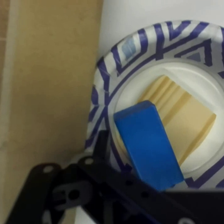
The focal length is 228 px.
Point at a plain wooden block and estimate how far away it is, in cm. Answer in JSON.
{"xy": [189, 113], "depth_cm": 19.4}
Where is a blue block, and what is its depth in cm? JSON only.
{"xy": [148, 143], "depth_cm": 16.5}
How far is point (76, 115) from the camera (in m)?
0.133
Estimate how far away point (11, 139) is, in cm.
12.5
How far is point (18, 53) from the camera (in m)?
0.117
